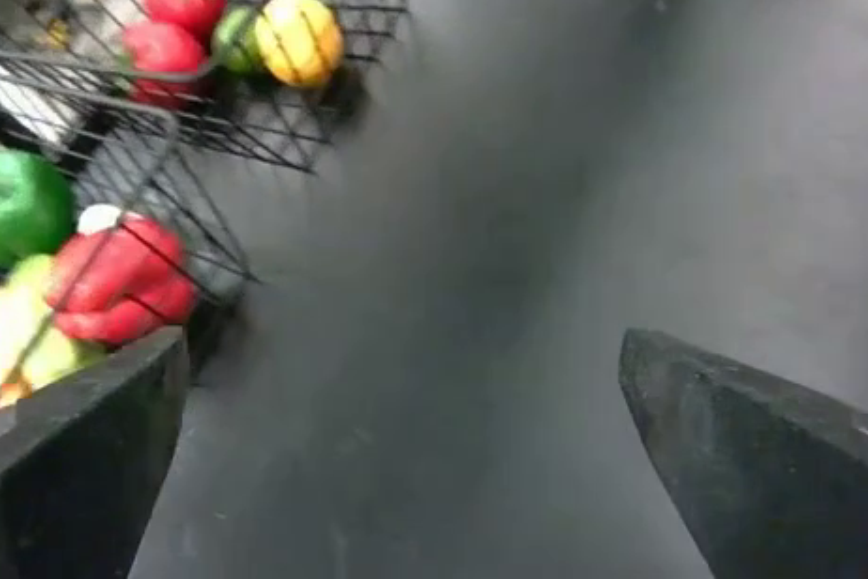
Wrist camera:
Splitting the image with a vertical line between the yellow lemon and the red pepper located at 132,296, is the yellow lemon in the right or left part?
Right
Suppose I rotate this shot 90° clockwise to make it portrait. Will the yellow lemon sit lower or higher in the frame than the red pepper located at 132,296?
Lower
If y coordinates were measured upward from the bottom edge of the photo, which of the yellow lemon or the red pepper located at 132,296 would have the larger y?
The yellow lemon
